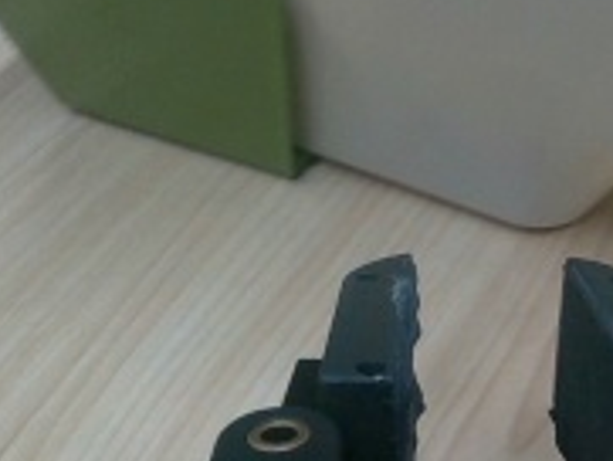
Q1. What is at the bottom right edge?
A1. It is one of the gripper's dark fingers.

Q2. Could you work out the distance between the white box wall located at x=499, y=45 and the surface at x=475, y=415?
A2. About 7.9 centimeters.

Q3. How far away from the viewer does the white box wall located at x=499, y=45 sit?
A3. About 13.9 centimeters.

Q4. the depth at the surface at x=221, y=415?
A4. About 18.5 centimeters.

Q5. Please report the distance between the lens and the surface at x=279, y=452.
A5. About 7.0 centimeters.

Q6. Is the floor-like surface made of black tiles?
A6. No, the surface is pale with a light wood-grain look.

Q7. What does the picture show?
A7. A dark two-fingered gripper is over a light wood-grain surface, with a green panel-like object and a pale grey, round-cornered object ahead of it.

